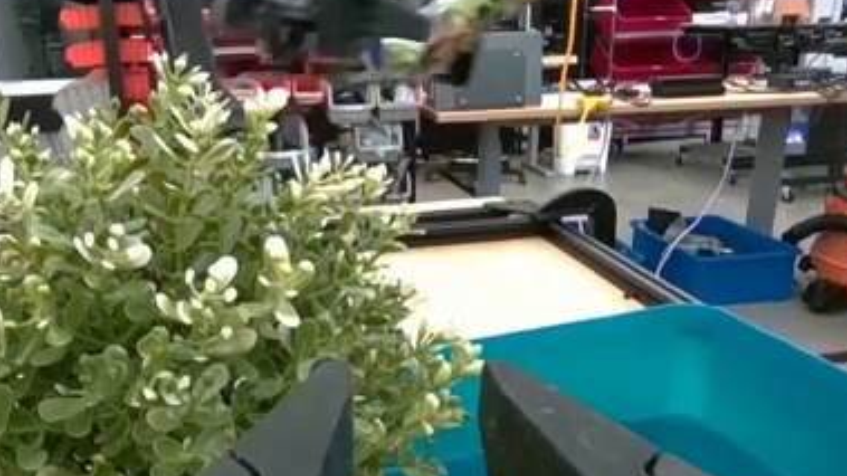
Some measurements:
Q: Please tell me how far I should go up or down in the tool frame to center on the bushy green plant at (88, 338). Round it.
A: The gripper's vertical error to the bushy green plant at (88, 338), expressed in its own frame, is 2 cm down.
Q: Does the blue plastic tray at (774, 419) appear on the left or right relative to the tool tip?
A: Should be right.
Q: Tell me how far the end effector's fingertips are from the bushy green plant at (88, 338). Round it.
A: Around 9 cm to the bushy green plant at (88, 338).
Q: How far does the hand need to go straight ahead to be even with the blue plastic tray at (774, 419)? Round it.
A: Approximately 23 cm.
